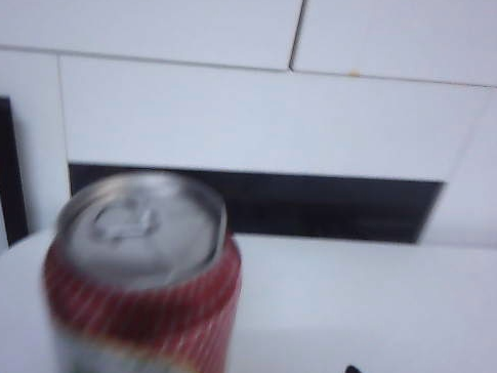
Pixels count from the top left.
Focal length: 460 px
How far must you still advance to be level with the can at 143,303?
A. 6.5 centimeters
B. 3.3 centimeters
B
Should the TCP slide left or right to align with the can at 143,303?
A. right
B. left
B
